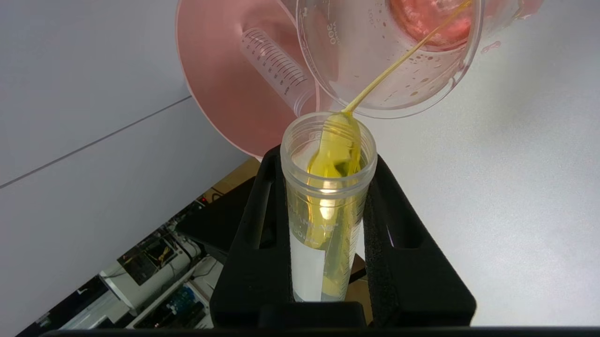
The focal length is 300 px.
1. The pink bowl at (220, 98) closer than the point at (17, 315)?
[A] Yes
[B] No
A
2. The point at (22, 280) closer than the point at (103, 141)?
[A] No
[B] Yes
A
3. The point at (94, 316) closer than the point at (559, 203)?
[A] No
[B] Yes
A
4. The point at (136, 321) closer than the point at (78, 98)?
[A] Yes
[B] No
B
5. Report the point-to-point distance between the pink bowl at (220, 98) and the point at (22, 280).
[A] 42 cm
[B] 72 cm
A
6. Please compute the straight-line distance between the point at (17, 315) and the point at (559, 203).
[A] 73 cm
[B] 17 cm
[C] 36 cm
A
7. The point at (78, 98) and the point at (103, 141): distance?
[A] 8 cm
[B] 12 cm
A
